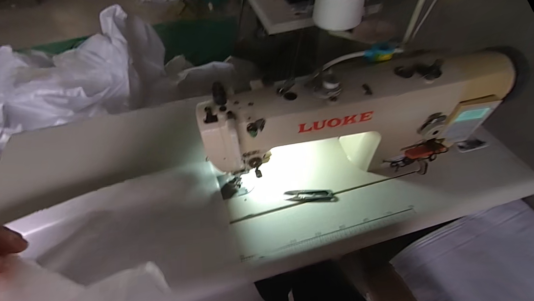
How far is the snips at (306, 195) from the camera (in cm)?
51.0
